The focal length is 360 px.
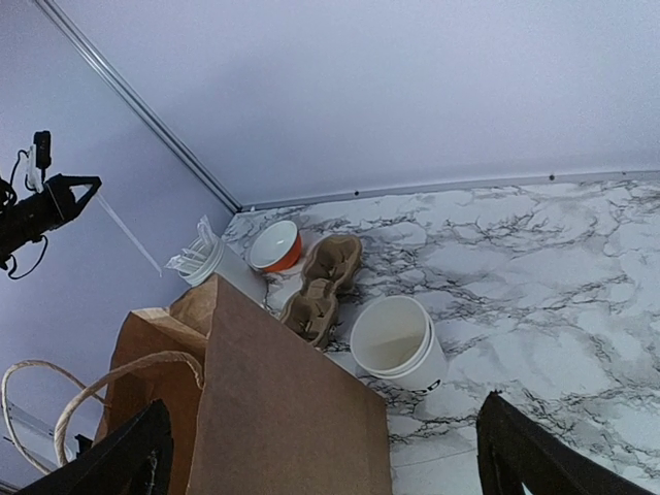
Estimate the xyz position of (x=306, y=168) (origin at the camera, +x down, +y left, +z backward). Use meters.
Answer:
(-0.172, 0.034, -0.795)

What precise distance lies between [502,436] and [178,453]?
27.2 cm

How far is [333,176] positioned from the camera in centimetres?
77.6

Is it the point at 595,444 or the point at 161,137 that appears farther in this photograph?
the point at 161,137

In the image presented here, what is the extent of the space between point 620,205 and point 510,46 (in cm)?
27.8

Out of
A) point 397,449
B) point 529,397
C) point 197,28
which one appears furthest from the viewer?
point 197,28

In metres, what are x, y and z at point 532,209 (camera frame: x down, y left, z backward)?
(-0.054, -0.328, -0.485)

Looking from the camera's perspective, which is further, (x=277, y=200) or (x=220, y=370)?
(x=277, y=200)

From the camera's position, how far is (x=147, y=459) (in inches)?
3.05

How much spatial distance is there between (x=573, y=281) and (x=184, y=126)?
90.3cm

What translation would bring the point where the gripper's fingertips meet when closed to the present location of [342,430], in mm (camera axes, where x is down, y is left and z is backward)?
(119, -18, -203)

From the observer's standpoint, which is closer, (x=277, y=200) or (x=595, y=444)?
(x=595, y=444)

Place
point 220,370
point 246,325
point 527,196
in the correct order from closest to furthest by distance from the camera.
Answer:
point 220,370, point 246,325, point 527,196

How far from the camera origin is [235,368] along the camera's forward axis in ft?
0.69

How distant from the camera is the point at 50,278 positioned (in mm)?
653

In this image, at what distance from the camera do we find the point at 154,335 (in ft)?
0.95

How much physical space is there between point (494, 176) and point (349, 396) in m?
0.46

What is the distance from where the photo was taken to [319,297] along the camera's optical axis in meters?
0.56

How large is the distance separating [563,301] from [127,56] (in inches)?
39.11

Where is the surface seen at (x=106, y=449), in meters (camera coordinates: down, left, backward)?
(0.048, 0.050, -0.063)

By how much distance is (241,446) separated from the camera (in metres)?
0.18

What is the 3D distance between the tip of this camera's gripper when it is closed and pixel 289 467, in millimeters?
152

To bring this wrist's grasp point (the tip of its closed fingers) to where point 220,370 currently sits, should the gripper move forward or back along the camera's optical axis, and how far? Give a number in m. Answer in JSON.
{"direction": "forward", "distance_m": 0.103}

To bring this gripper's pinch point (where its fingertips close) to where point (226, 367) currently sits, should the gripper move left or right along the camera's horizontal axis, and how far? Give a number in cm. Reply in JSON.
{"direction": "left", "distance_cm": 5.9}

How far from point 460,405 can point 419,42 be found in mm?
490

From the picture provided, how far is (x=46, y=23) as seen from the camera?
1.953 feet

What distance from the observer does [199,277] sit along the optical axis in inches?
23.90
